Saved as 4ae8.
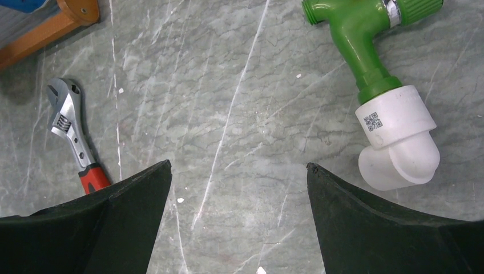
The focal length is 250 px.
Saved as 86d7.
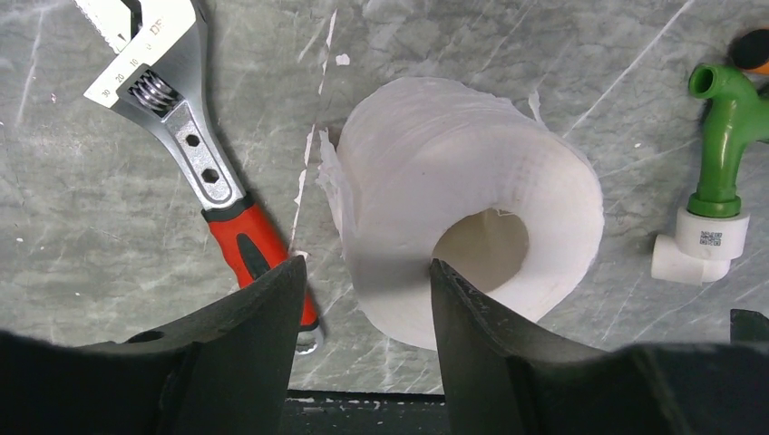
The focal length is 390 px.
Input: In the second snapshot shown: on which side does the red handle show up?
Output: left
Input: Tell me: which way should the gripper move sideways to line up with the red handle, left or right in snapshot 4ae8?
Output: left
